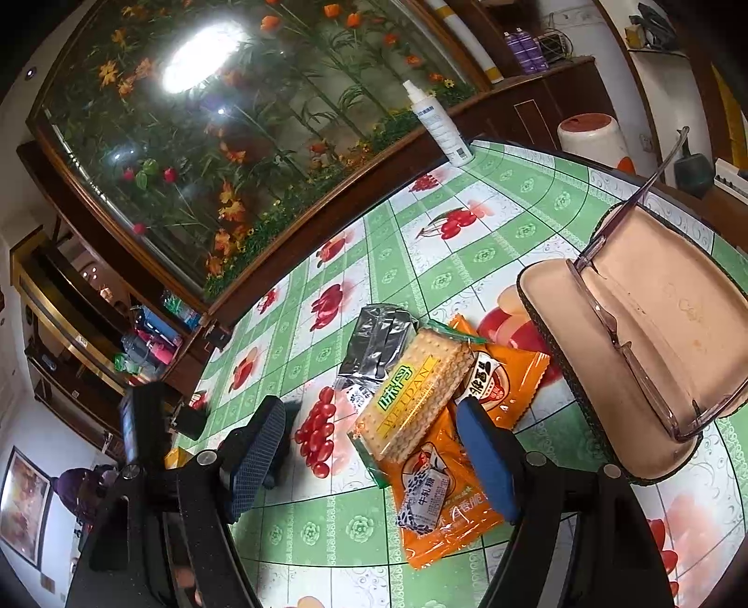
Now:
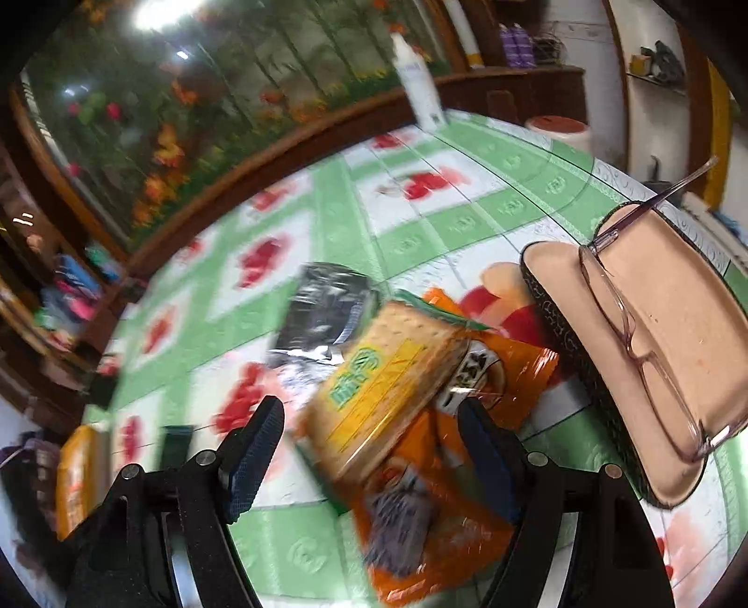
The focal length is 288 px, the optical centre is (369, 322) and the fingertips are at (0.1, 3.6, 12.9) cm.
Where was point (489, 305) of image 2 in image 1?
[503, 322]
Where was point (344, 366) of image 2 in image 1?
[388, 381]
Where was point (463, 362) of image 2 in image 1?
[475, 369]
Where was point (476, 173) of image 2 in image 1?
[498, 203]
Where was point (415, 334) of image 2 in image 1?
[435, 351]
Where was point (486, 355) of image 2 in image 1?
[490, 362]
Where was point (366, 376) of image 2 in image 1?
[401, 385]
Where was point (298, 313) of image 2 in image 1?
[358, 345]
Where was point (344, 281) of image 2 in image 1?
[392, 317]
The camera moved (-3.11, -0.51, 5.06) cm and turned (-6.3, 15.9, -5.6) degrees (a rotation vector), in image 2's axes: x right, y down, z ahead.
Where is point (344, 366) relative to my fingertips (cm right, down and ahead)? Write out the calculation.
Match in image 1: (388, 381)
Lens distortion: small
Corrected for the turn = (388, 381) rotated by (6.3, -15.9, 5.6) degrees = (303, 347)
Shift in x = 303 - 344 = -41 px
Pixels from centre = 303 - 369 = -66 px
Depth = (focal length × move right - pixels from centre × move ahead) / shift = (288 × (-3.11) - (-66) × 5.06) / (-41) = (-895.68 - (-333.96)) / (-41) = -561.72 / (-41) = 13.7 cm
Right of the camera = (x - centre x) × depth / focal length = (344 - 369) × 13.7 / 288 = -1.2 cm
Down from the camera = (y - centre y) × depth / focal length = (366 - 322) × 13.7 / 288 = 2.1 cm
Offset = (right, down, depth) - fingertips = (-1.2, 2.1, 13.7) - (0.1, 3.6, 12.9) = (-1.3, -1.5, 0.8) cm
Between the fingers? maybe
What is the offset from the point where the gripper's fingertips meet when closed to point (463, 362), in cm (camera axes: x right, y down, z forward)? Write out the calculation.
Match in image 1: (475, 369)
Lens distortion: small
Corrected for the turn = (475, 369) rotated by (6.3, -15.9, 5.6) degrees = (387, 341)
Shift in x = 387 - 463 = -76 px
Pixels from centre = 387 - 369 = 18 px
Depth = (focal length × move right - pixels from centre × move ahead) / shift = (288 × (-3.11) - 18 × 5.06) / (-76) = (-895.68 - 91.08) / (-76) = -986.76 / (-76) = 13.0 cm
Right of the camera ≈ 4.5 cm
Down from the camera ≈ 1.9 cm
Offset = (right, down, depth) - fingertips = (4.5, 1.9, 13.0) - (0.1, 3.6, 12.9) = (4.4, -1.7, 0.1) cm
Between the fingers? maybe
